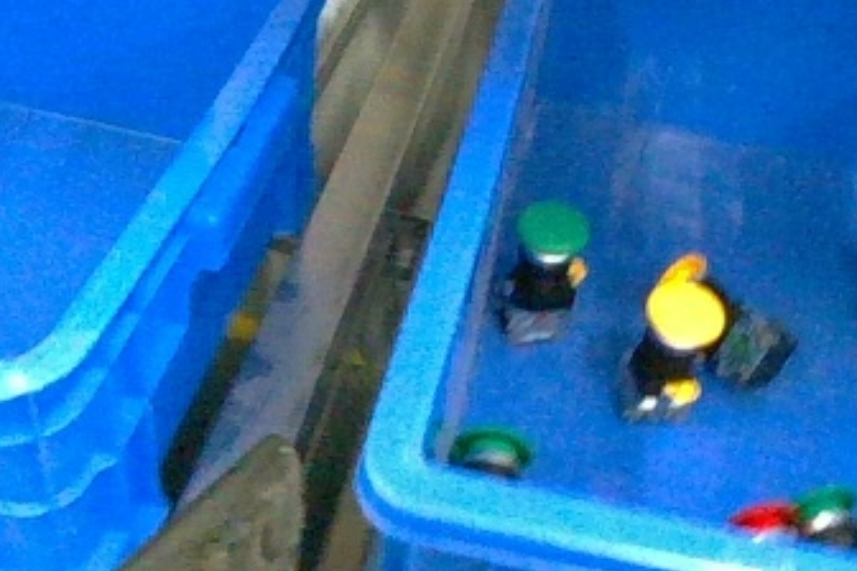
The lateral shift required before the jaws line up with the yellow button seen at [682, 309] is 3.0 in right.
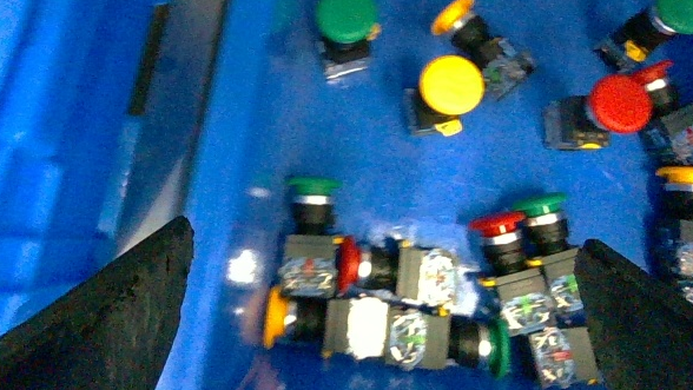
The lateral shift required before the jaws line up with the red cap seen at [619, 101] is 6.3 in right.
